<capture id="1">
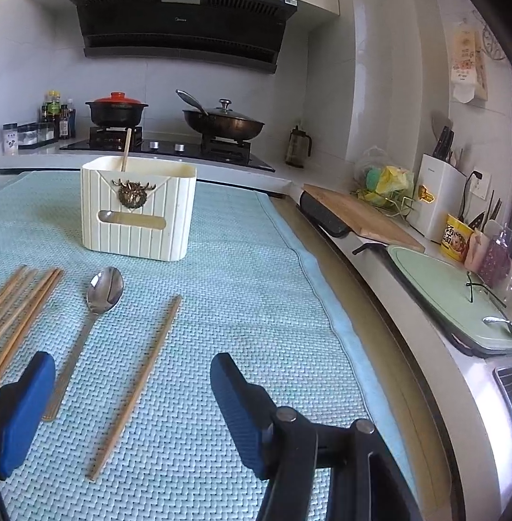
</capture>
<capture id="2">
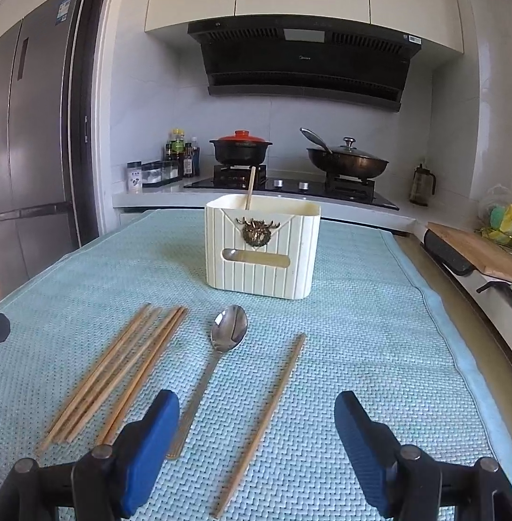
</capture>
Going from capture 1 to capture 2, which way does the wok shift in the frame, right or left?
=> Right.
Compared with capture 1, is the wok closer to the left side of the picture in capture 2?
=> No.
